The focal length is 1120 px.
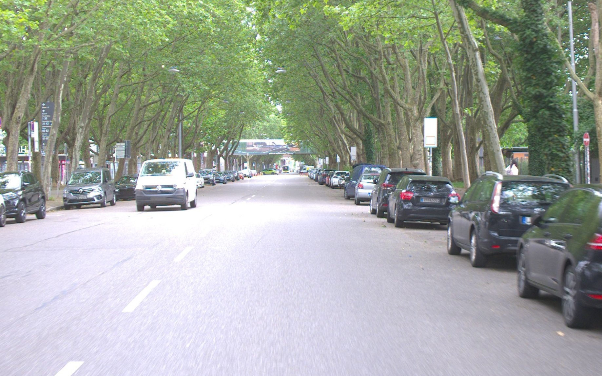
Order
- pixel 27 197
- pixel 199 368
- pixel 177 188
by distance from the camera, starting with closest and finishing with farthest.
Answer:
pixel 199 368
pixel 27 197
pixel 177 188

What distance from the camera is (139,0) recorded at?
51028 mm

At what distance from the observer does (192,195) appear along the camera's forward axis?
41621mm

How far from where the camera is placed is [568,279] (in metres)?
11.7

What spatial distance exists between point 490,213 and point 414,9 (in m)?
23.4

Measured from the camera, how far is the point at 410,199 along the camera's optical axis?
98.3 ft

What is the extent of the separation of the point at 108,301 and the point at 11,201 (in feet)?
65.6

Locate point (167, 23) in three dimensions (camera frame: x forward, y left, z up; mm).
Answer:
(55873, 6622, 8164)

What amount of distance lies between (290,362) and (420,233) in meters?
18.2

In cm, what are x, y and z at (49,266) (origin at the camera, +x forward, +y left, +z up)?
(1721, 385, -120)

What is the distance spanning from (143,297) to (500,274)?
629cm

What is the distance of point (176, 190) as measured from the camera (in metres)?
41.6

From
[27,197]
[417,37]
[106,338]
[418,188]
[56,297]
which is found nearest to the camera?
[106,338]

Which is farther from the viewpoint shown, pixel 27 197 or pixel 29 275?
pixel 27 197

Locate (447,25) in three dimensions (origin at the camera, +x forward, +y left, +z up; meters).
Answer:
(48.12, -6.27, 6.91)

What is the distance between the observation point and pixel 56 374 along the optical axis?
8266 millimetres

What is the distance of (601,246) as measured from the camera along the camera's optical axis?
35.2 ft

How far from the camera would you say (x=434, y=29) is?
48645mm

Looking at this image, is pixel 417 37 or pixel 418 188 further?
pixel 417 37

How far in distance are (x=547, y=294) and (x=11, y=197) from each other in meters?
21.3

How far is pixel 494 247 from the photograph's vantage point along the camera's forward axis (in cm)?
1760

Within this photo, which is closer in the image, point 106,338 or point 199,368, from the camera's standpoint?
point 199,368

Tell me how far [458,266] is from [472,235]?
1297mm
